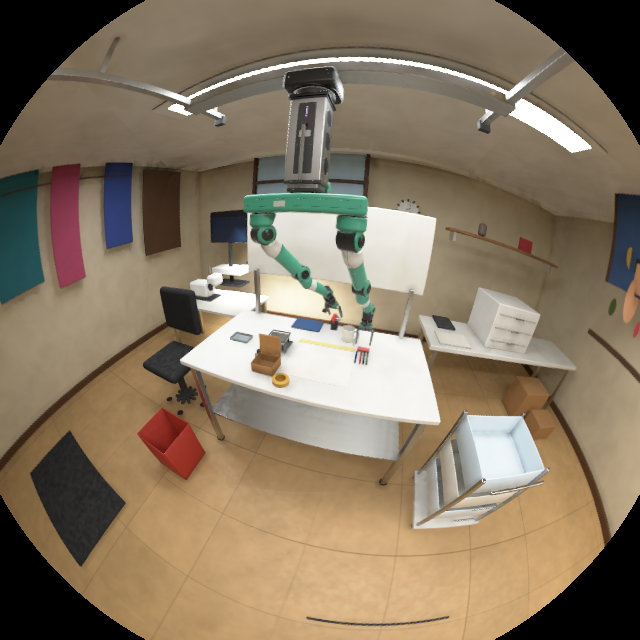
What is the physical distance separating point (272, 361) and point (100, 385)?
8.705 feet

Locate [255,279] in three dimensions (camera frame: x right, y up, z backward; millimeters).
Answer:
(-504, 316, -1645)

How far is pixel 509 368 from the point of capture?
2631mm

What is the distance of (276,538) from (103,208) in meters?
3.847

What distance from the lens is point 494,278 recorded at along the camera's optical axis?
2646mm

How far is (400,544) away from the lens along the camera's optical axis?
840mm

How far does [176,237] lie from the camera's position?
2899 mm

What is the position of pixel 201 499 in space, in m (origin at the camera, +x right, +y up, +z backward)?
(-0.859, -1.302, -1.047)

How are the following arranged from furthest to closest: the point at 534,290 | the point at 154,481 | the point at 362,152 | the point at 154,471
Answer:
the point at 534,290 → the point at 362,152 → the point at 154,471 → the point at 154,481

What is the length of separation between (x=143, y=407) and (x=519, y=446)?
3216mm

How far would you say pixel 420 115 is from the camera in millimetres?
1051

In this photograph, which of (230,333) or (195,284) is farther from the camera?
(195,284)

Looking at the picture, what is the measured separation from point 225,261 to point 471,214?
415.9 cm

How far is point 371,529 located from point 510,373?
3162 millimetres

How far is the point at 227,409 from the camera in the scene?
4.766 ft

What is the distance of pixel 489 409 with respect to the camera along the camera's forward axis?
192.7cm

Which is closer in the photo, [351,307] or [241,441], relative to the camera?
[241,441]

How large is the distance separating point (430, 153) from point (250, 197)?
2347 mm

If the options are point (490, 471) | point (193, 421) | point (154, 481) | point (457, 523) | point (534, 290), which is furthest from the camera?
point (534, 290)

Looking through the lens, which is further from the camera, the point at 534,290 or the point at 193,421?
the point at 534,290

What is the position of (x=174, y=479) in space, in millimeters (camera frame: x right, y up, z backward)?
(-1136, -1245, -1123)

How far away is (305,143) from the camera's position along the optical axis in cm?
65.8

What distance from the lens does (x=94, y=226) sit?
151.7 centimetres
